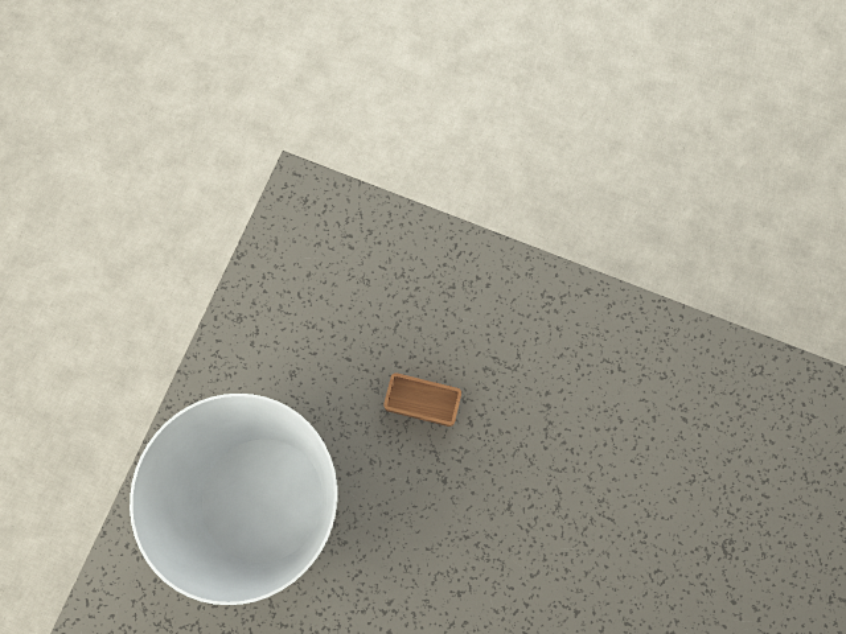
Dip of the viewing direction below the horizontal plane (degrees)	77
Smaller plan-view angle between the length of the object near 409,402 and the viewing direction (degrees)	75
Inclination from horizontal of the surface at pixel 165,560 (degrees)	83
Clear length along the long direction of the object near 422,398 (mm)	81
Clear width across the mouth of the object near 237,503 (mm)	206
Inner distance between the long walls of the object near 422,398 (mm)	38
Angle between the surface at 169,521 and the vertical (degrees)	12
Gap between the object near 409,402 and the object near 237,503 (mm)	99
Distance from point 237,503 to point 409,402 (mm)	239
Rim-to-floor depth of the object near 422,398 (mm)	15
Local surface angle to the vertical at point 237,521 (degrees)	90
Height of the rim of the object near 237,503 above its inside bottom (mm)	158
